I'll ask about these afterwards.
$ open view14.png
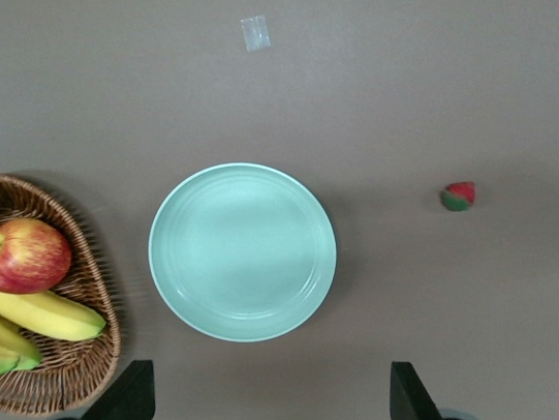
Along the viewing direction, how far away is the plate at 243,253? about 44.5 centimeters
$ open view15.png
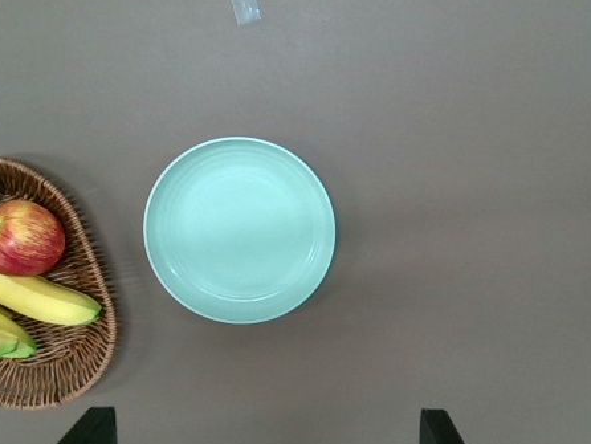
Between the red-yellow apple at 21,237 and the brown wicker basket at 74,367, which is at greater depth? the brown wicker basket
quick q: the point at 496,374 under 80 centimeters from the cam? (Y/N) Y
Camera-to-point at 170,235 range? about 54.6 centimeters
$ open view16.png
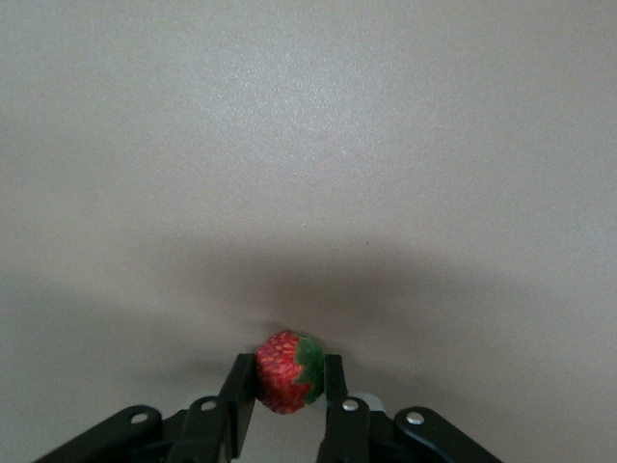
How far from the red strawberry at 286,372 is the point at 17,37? about 18.1 centimeters
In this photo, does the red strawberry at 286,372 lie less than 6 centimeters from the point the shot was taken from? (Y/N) N
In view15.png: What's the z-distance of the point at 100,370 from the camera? about 55.4 centimeters
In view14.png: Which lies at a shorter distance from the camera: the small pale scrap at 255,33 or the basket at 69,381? the small pale scrap
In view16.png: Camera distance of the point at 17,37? about 15.9 centimeters
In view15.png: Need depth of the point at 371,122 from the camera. about 53.5 centimeters
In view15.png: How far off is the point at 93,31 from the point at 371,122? about 29.4 centimeters
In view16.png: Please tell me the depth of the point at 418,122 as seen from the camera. about 15.8 centimeters
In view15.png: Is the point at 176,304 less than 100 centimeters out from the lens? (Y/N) Y
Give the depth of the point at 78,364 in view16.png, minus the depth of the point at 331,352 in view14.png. -29.7 centimeters
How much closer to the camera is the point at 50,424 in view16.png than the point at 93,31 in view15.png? 33.2 centimeters
